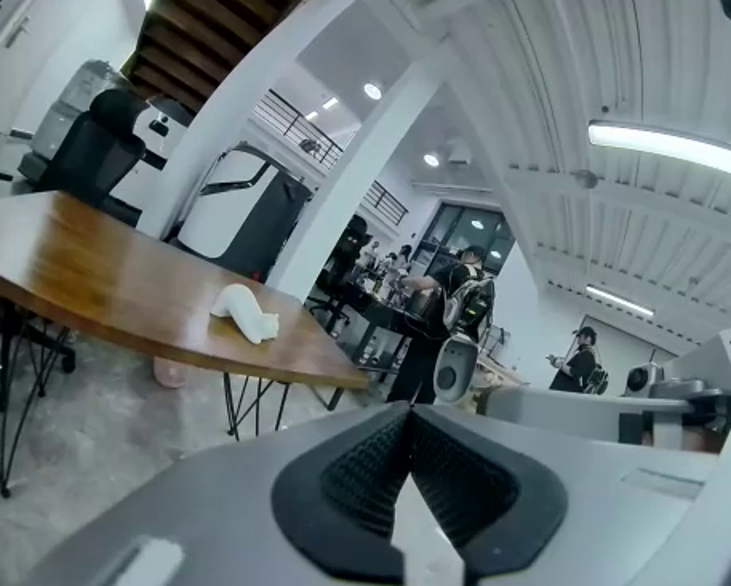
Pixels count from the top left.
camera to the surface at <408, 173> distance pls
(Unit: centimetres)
710.1 cm
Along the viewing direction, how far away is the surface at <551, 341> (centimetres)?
412.0 cm
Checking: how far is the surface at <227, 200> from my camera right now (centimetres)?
149.6 cm
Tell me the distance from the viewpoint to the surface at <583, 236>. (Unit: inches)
95.3 in
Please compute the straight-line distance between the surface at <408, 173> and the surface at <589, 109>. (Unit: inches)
258.9 in
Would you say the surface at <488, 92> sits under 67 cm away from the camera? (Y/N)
N
